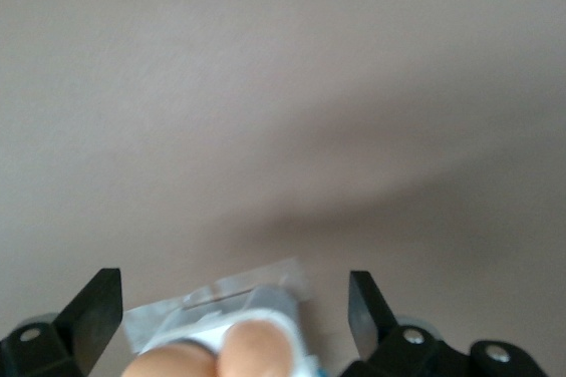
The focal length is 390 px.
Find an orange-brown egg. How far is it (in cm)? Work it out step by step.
Position in the image: (256, 351)
Edges: (222, 348), (290, 348)
Size in the image = 290 - 222 = 68 px
Real size ≈ 3.9 cm
Distance from the camera = focal length · real size / size in the image = 390 · 3.9 / 68 = 22.4 cm
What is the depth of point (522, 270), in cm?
23.6
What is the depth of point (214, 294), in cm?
25.9
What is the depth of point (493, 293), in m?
0.239
